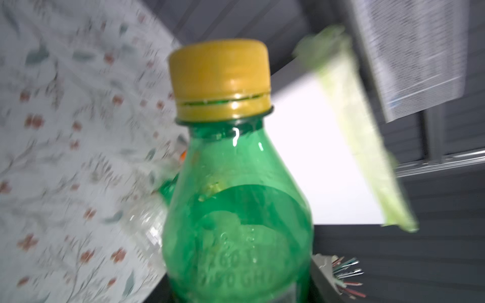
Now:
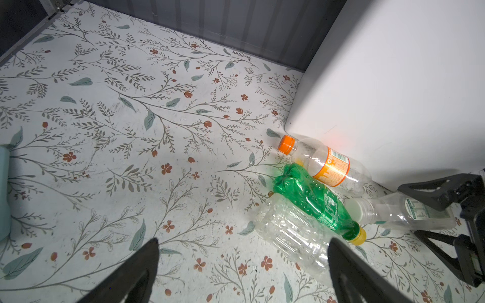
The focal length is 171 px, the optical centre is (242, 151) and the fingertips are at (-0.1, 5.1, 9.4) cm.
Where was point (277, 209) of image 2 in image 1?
[149, 207]
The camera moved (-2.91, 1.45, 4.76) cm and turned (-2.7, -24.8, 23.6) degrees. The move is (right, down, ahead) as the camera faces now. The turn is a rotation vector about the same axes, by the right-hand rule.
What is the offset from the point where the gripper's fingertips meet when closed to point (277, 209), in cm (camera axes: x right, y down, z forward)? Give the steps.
In image 1: (149, 207)
Lens distortion: small, but non-square pixels can throw off triangulation
Depth by eye ≈ 23.3 cm
Right of the camera ≈ 4.7 cm
Down from the camera ≈ 7.5 cm
Offset = (right, down, depth) − fingertips = (4.7, 7.5, 23.3) − (-0.1, 5.1, 9.4) = (4.8, 2.4, 13.9) cm
Between the fingers? no
